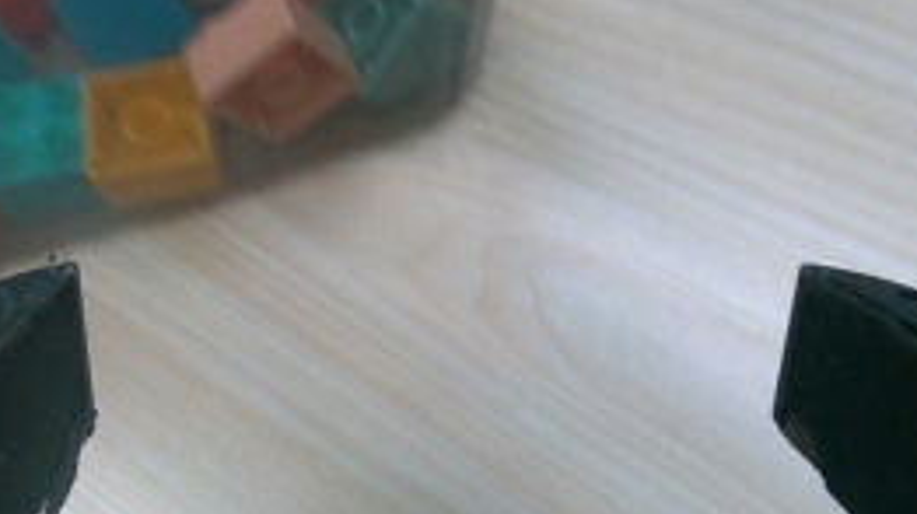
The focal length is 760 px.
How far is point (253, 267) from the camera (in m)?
0.208
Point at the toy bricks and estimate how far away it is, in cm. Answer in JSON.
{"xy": [134, 127], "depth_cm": 17.5}
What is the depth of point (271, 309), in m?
0.202
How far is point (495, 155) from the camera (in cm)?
21.6
